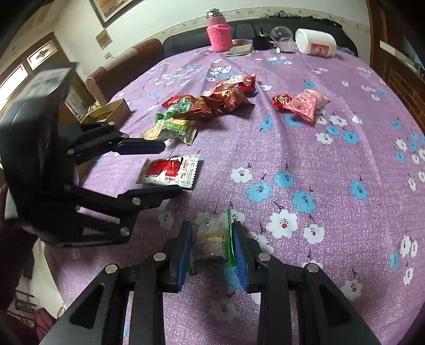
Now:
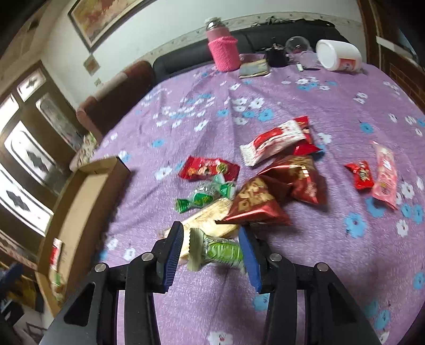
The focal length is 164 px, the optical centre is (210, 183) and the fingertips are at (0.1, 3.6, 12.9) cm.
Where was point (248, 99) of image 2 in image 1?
[222, 67]
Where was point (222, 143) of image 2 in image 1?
[195, 91]
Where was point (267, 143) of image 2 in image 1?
[218, 85]
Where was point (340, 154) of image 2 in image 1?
[273, 95]
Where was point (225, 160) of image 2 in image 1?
[191, 95]
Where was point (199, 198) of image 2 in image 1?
[169, 113]
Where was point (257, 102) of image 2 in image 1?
[227, 69]
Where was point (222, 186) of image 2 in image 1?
[183, 104]
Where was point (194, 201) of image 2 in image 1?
[167, 115]
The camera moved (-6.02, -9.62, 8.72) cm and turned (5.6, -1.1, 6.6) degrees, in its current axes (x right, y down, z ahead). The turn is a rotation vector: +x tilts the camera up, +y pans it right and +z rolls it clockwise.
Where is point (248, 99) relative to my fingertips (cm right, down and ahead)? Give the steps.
Same point in image 1: (222, 67)
Lens distortion: too large to triangulate
Depth by eye ≈ 25.0 cm
Right of the camera ≈ 6.6 cm
Down from the camera ≈ -14.6 cm
From the fingertips = (right, down, depth) - fingertips = (6.6, -14.6, 25.0) - (0.1, 3.6, 12.9) = (6.5, -18.2, 12.1) cm
Would closing now pinch that exact spot? no
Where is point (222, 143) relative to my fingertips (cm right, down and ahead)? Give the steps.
Same point in image 1: (195, 91)
Lens distortion: too large to triangulate
Depth by eye ≈ 21.1 cm
Right of the camera ≈ 1.7 cm
Down from the camera ≈ -5.2 cm
From the fingertips = (right, down, depth) - fingertips = (1.7, -5.2, 21.1) - (0.1, 3.6, 12.9) = (1.6, -8.8, 8.2) cm
Would closing now pinch that exact spot? no
